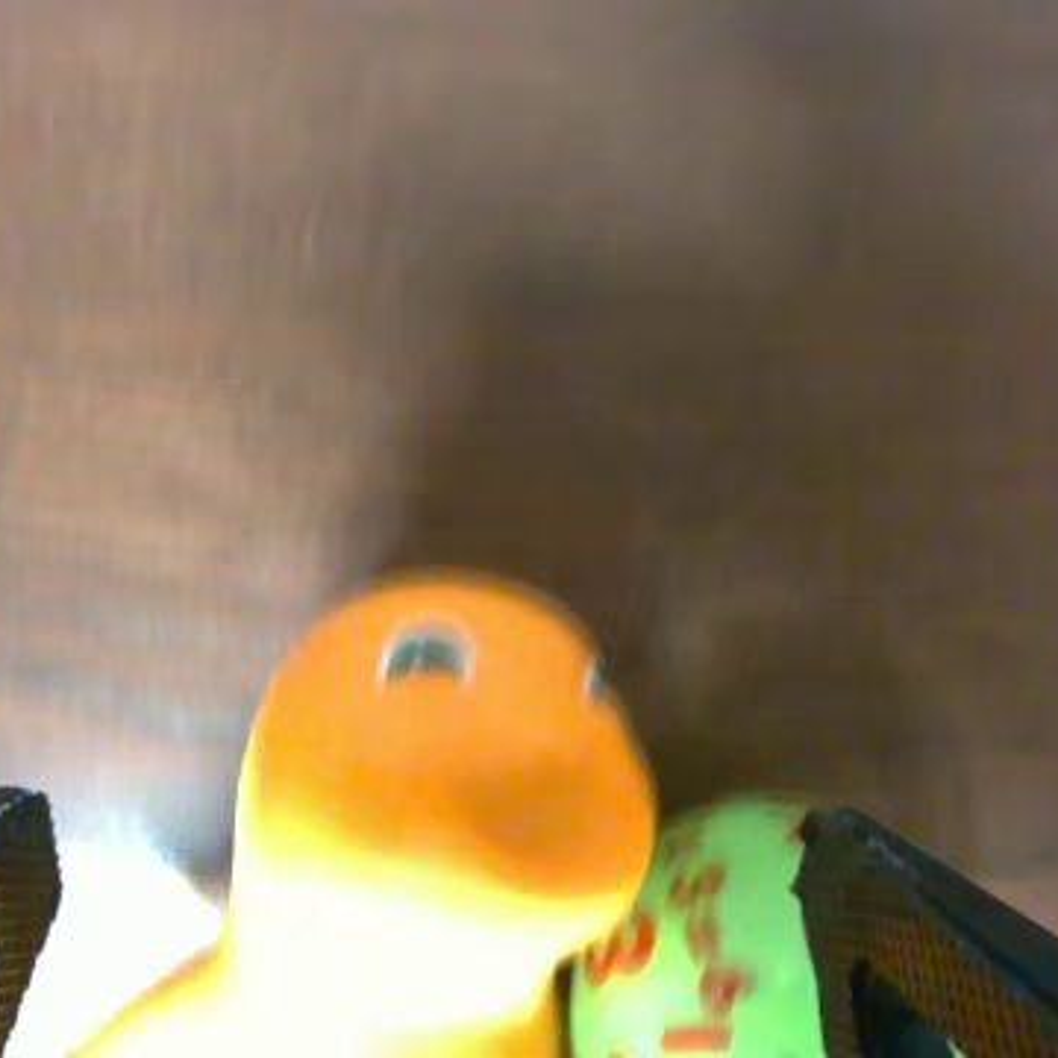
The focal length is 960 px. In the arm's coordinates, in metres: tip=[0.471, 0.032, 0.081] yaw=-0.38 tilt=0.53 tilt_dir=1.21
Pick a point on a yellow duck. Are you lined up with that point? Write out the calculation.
Yellow duck: at (445, 821)
Spot straight below the gripper: (423, 818)
Gap right in the image ≈ 0.003 m
Gap up in the image ≈ -0.001 m
Image right, in the arm's axes = (cos(yaw), sin(yaw)) = (cos(-0.38), sin(-0.38)) = (0.929, -0.371)
Image up, in the arm's axes = (-sin(yaw), cos(yaw)) = (0.371, 0.929)
Move = gap right * image right + gap up * image up = 0.003 * (0.929, -0.371) + (-0.001) * (0.371, 0.929) = (0.002, -0.002) m
Goal = tip + move = (0.471, 0.032) + (0.002, -0.002) = (0.473, 0.030) m
Length of the move = sqrt(0.002^2 + (-0.002)^2) = 0.003 m
Lined up (within 0.02 m)? 0.003 < 0.02, so yes
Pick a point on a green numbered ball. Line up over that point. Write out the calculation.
Green numbered ball: at (695, 985)
Spot straight below the gripper: (423, 818)
Gap right in the image ≈ 0.037 m
Gap up in the image ≈ -0.025 m
Image right, in the arm's axes = (cos(yaw), sin(yaw)) = (cos(-0.38), sin(-0.38)) = (0.929, -0.371)
Image up, in the arm's axes = (-sin(yaw), cos(yaw)) = (0.371, 0.929)
Move = gap right * image right + gap up * image up = 0.037 * (0.929, -0.371) + (-0.025) * (0.371, 0.929) = (0.025, -0.037) m
Goal = tip + move = (0.471, 0.032) + (0.025, -0.037) = (0.496, -0.005) m
Length of the move = sqrt(0.025^2 + (-0.037)^2) = 0.045 m
Lined up already (within 0.02 m)? 0.045 >= 0.02, so no
